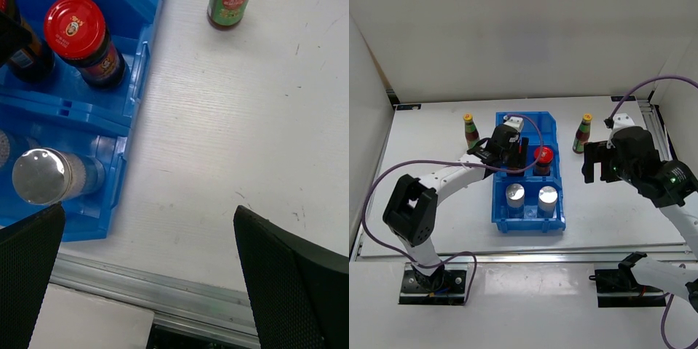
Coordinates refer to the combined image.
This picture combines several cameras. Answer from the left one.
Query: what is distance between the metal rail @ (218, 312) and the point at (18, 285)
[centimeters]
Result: about 39.4 centimeters
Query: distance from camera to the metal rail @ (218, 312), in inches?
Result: about 17.0 inches
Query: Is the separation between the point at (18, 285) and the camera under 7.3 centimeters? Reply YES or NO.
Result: NO
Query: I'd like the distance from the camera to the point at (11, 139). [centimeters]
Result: about 35.0 centimeters
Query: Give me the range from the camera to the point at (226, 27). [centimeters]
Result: about 42.4 centimeters
